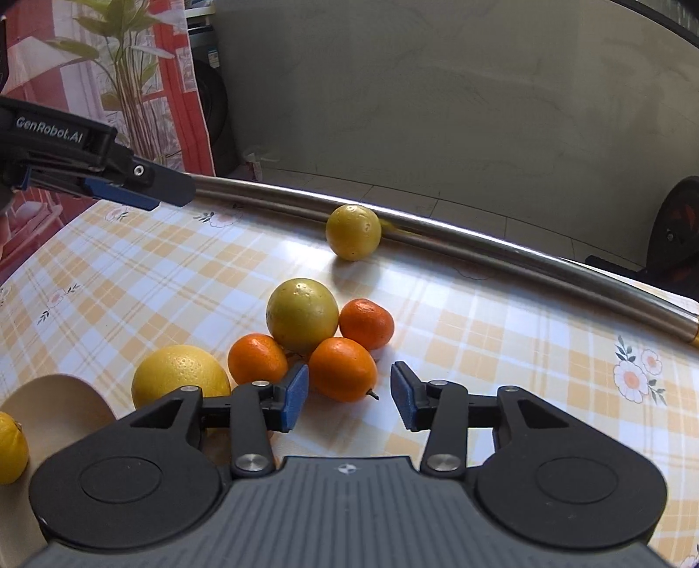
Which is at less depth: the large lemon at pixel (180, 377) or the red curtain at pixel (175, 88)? The large lemon
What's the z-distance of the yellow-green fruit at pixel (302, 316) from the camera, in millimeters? 188 mm
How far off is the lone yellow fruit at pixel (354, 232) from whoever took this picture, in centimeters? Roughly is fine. 26 cm
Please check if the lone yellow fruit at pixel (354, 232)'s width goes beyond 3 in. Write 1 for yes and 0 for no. 0
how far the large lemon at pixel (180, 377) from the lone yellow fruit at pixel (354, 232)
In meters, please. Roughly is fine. 0.17 m
